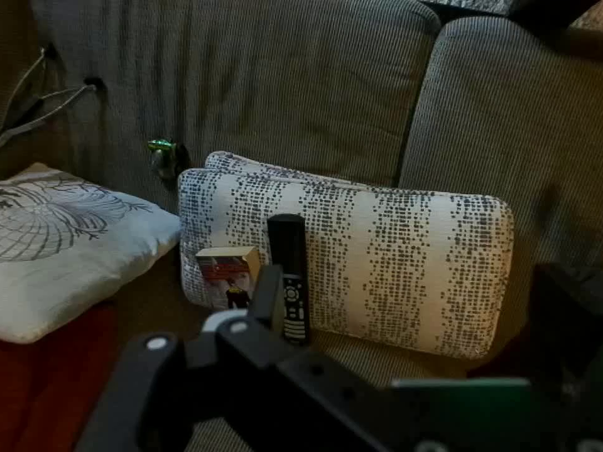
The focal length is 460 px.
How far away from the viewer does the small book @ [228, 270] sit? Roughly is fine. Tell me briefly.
Maybe 755 millimeters.
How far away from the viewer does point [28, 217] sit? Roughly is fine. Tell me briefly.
Maybe 840 millimeters.
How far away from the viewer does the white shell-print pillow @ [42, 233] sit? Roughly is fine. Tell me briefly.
Maybe 813 millimeters.
